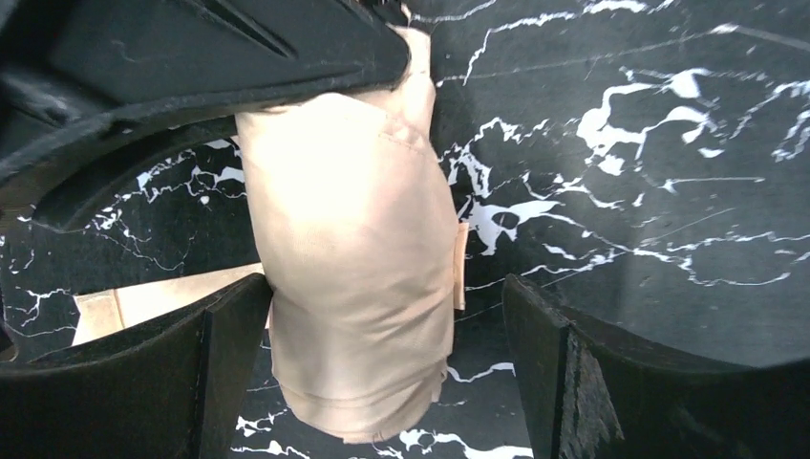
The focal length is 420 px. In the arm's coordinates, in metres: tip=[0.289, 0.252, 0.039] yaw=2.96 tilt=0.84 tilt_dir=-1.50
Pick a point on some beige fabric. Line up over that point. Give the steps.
Beige fabric: pixel (358, 231)
Where the gripper would land: (383, 282)
Error right in the image: about 0.003 m
Error up in the image: about 0.021 m
Image right, in the arm's axes = (cos(yaw), sin(yaw)) = (cos(2.96), sin(2.96)) = (-0.984, 0.181)
Image up, in the arm's axes = (-sin(yaw), cos(yaw)) = (-0.181, -0.984)
Move = error right * image right + error up * image up = 0.003 * (-0.984, 0.181) + 0.021 * (-0.181, -0.984) = (-0.007, -0.020) m
Goal = tip + move = (0.289, 0.252) + (-0.007, -0.020) = (0.282, 0.232) m
Distance to move = sqrt((-0.007)^2 + (-0.020)^2) = 0.021 m
Lined up before moving (within 0.02 m)? 0.021 >= 0.02, so no
